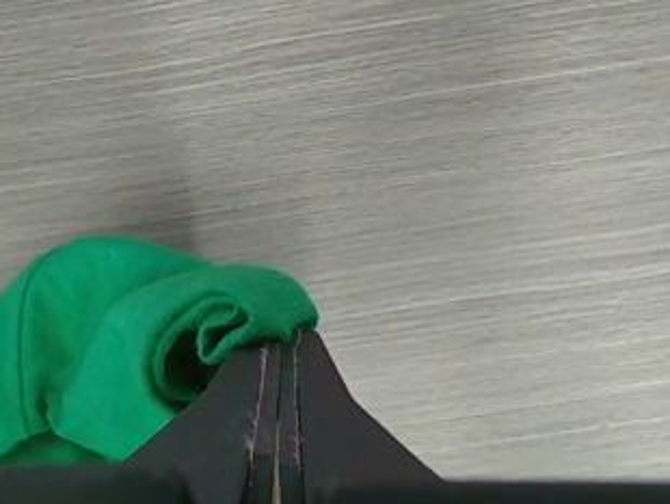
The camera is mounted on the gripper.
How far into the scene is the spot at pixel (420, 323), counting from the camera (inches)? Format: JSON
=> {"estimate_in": 14.7}
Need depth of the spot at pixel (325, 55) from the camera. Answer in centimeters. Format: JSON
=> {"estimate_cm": 36.7}
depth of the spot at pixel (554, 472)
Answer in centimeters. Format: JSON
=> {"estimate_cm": 37.8}
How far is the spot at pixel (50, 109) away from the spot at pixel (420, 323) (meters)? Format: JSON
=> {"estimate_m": 0.188}
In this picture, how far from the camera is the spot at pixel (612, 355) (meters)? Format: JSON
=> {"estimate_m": 0.375}
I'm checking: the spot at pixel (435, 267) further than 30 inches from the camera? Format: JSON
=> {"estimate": false}
